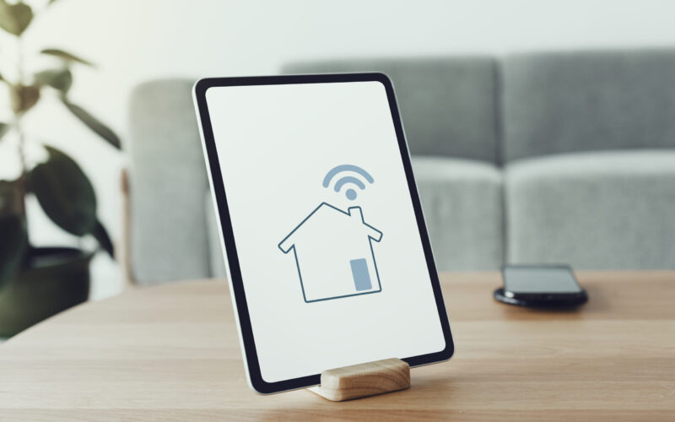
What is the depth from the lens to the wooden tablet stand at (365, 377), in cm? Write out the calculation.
Opposite edges: (307, 390), (410, 371)
Physical size across the line of sight ≈ 6.7 cm
Size in pixels = sqrt((410 - 307)^2 + (390 - 371)^2) = 105 px
Focal length ≈ 650 px
Distance from the camera = focal length * physical size / size in pixels = 650 * 6.7 / 105 = 41.5 cm
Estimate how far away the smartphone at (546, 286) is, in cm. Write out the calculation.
Opposite edges: (493, 293), (587, 293)
Physical size across the line of sight ≈ 9.5 cm
Size in pixels = 587 - 493 = 94 px
Distance from the camera = focal length * physical size / size in pixels = 650 * 9.5 / 94 = 65.7 cm
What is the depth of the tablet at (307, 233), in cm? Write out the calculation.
Opposite edges: (249, 77), (311, 388)
Physical size across the line of sight ≈ 23.0 cm
Size in pixels = sqrt((311 - 249)^2 + (388 - 77)^2) = 317 px
Distance from the camera = focal length * physical size / size in pixels = 650 * 23.0 / 317 = 47.2 cm
